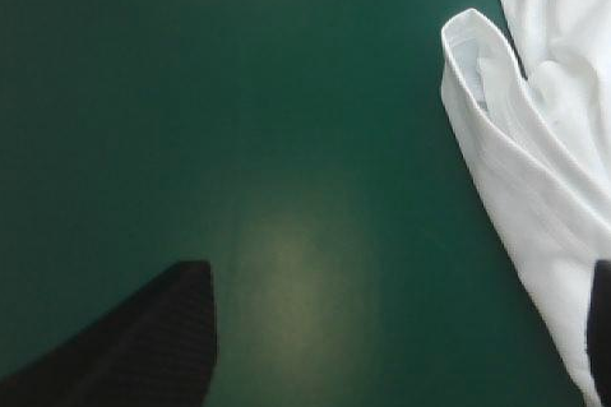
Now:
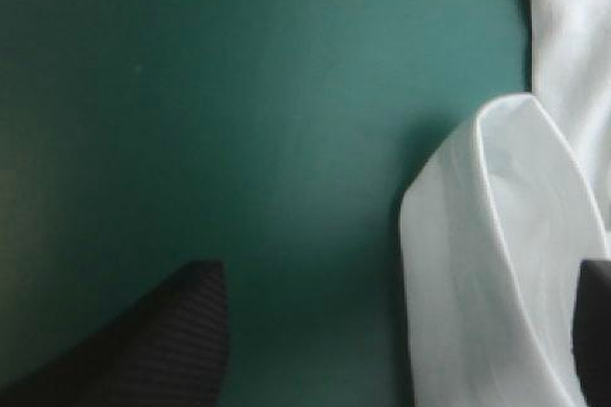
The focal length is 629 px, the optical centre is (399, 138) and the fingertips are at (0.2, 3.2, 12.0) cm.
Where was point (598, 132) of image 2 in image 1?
[536, 11]
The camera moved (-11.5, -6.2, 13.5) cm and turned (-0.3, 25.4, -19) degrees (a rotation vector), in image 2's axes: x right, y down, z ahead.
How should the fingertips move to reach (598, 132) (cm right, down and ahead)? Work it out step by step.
Match in image 1: (536, 11)
Lens distortion: small
With the camera's turn undone = (536, 11) rotated by (0.3, -25.4, 19) degrees = (292, 14)
Parallax in x = 292 - 598 = -306 px
Pixels from centre = 292 - 399 = -107 px
Depth = (focal length * move right - pixels from centre * move ahead) / parallax = (629 * (-11.5) - (-107) * 13.5) / (-306) = (-7233.5 - (-1444.5)) / (-306) = -5789 / (-306) = 18.9 cm
Right of the camera = (x - centre x) * depth / focal length = (598 - 399) * 18.9 / 629 = 6.0 cm
Down from the camera = (y - centre y) * depth / focal length = (132 - 138) * 18.9 / 629 = -0.2 cm
From the fingertips = (right, down, depth) - fingertips = (6.0, -0.2, 18.9) - (0.2, 3.2, 12.0) = (5.8, -3.4, 6.9) cm
Between the fingers? no
